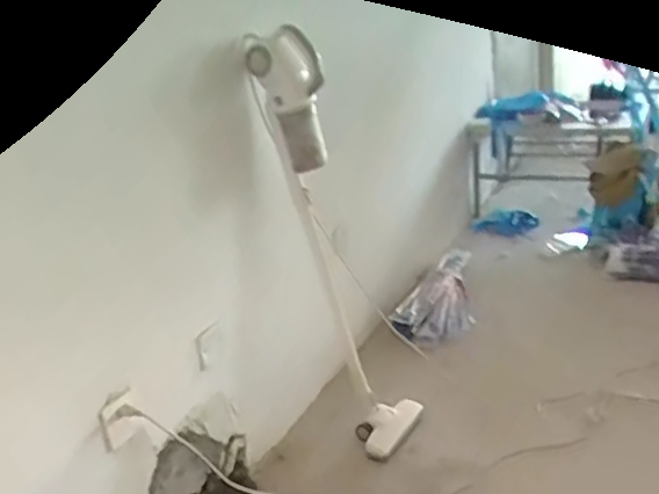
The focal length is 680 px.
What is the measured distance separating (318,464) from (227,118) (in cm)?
89.1

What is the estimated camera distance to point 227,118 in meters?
1.642

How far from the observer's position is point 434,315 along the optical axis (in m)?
2.129

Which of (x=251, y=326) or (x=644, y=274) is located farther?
(x=644, y=274)

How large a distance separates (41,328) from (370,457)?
2.795 ft

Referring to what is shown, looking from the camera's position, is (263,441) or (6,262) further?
(263,441)

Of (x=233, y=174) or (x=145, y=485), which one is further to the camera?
(x=233, y=174)

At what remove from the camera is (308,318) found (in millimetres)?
1714

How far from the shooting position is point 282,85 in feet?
4.976

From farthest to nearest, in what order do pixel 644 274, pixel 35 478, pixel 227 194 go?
1. pixel 644 274
2. pixel 227 194
3. pixel 35 478

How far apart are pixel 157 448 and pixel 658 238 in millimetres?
1816

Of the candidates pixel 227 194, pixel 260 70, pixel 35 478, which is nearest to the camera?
pixel 35 478

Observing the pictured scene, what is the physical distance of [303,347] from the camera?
5.766 ft

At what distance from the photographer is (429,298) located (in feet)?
7.675

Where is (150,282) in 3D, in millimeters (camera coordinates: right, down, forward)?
(-405, 80, 1543)

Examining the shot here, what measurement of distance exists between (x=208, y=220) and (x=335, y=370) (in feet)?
1.674

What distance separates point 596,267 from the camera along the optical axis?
97.85 inches

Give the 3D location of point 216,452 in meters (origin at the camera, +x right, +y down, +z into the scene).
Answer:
(-0.257, 0.468, 1.549)

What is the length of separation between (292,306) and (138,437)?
20.57 inches

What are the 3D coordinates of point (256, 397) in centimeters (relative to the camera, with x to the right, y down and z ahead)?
(-19.1, 39.6, 179.9)

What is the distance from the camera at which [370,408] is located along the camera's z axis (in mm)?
1739

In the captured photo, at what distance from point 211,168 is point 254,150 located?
5.85 inches

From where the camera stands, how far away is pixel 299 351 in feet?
5.797
